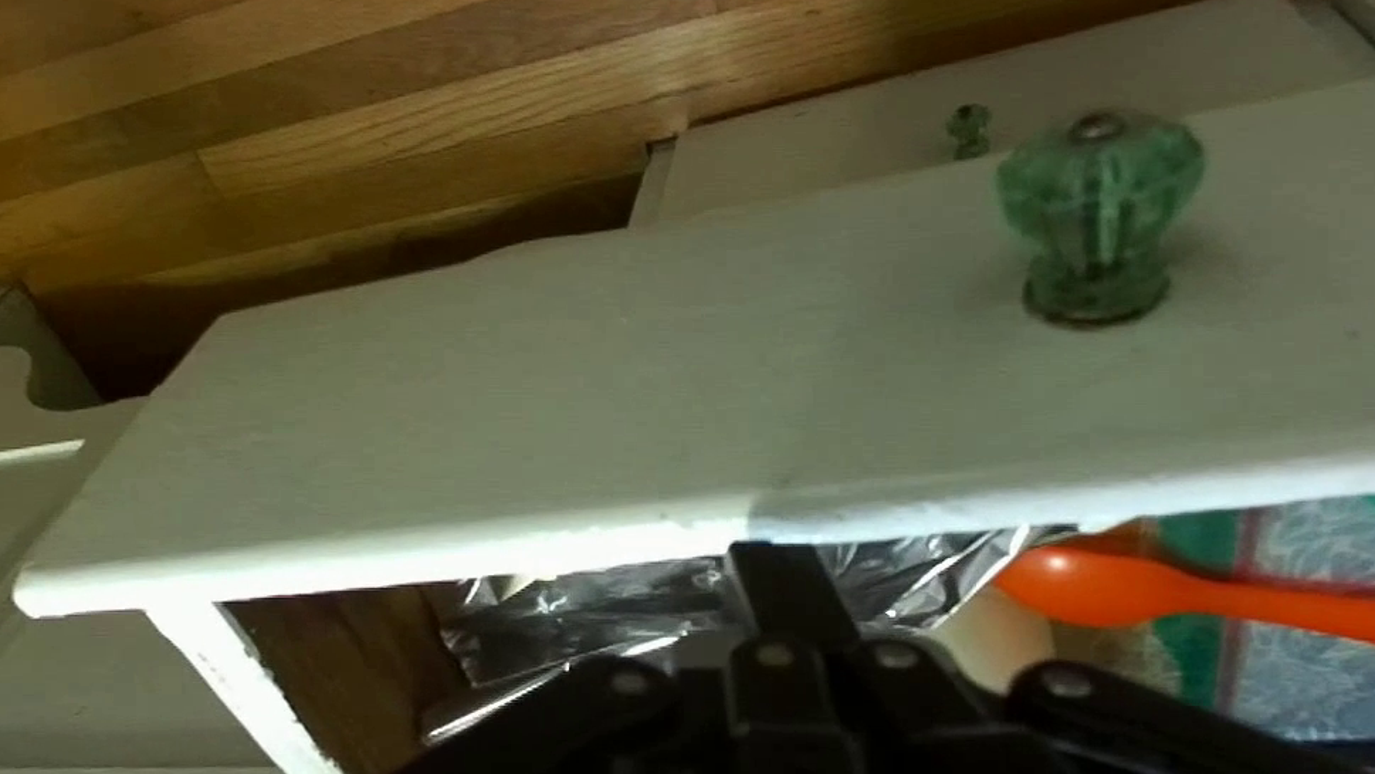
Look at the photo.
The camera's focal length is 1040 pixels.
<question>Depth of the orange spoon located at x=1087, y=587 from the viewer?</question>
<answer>22.5 centimetres</answer>
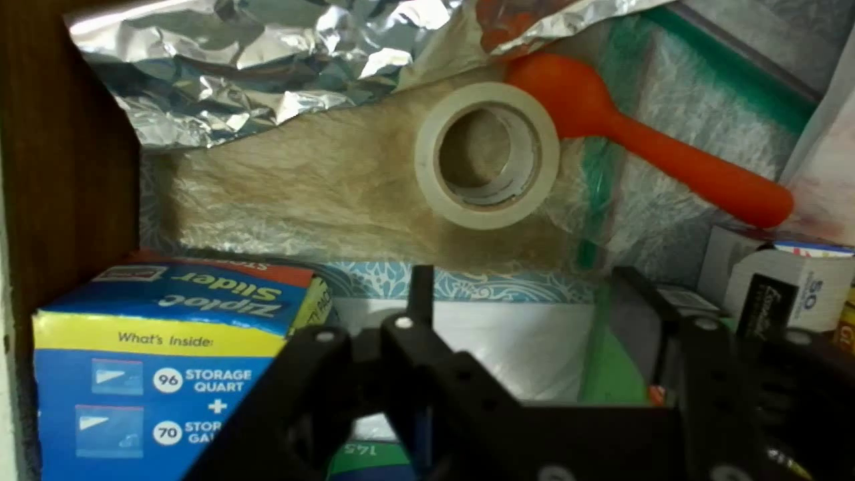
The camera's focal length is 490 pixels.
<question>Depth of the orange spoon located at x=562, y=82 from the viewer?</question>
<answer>22.8 centimetres</answer>
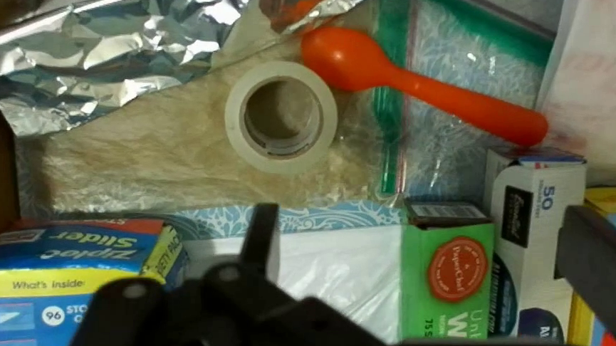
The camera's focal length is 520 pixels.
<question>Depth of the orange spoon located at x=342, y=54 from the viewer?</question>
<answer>30.4 centimetres</answer>
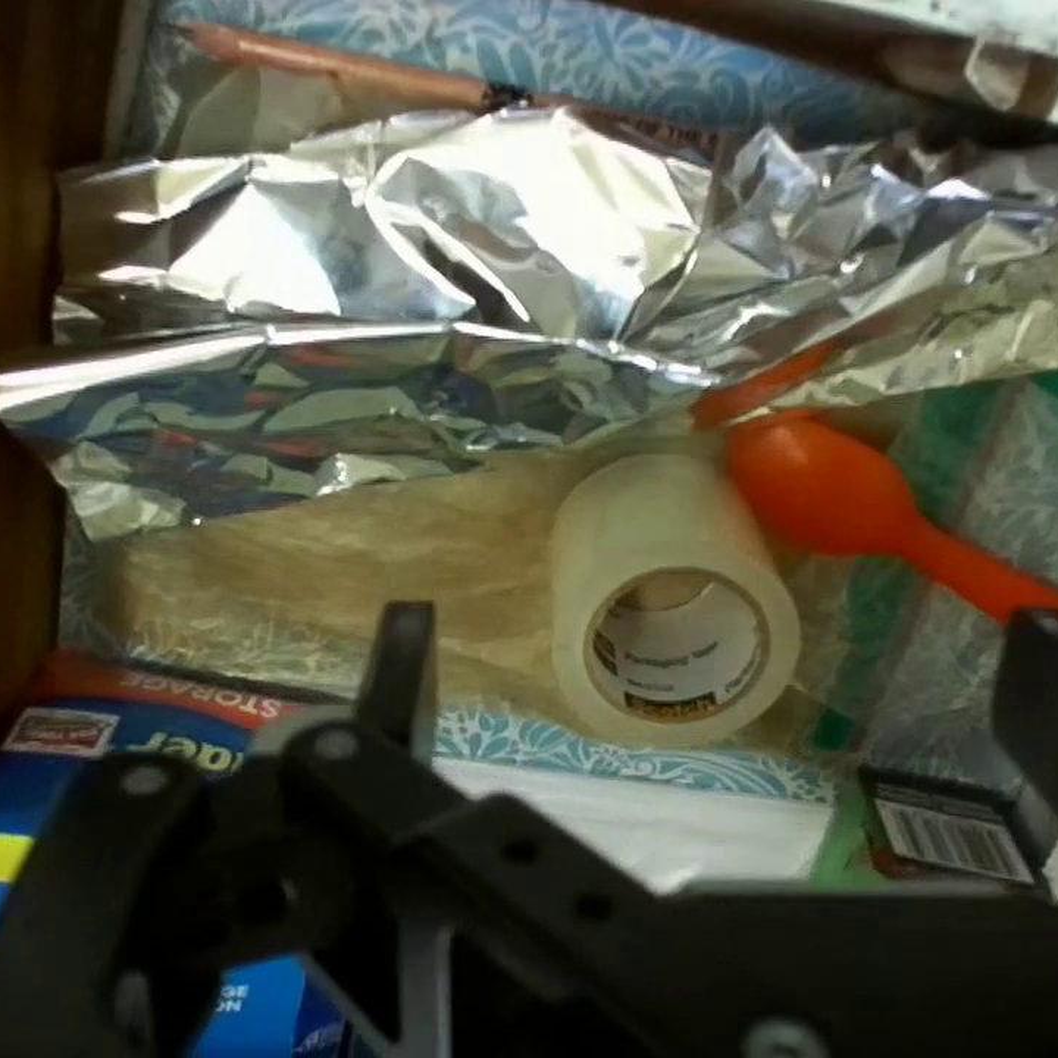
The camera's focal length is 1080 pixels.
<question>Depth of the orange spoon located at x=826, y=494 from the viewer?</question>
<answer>27.3 centimetres</answer>
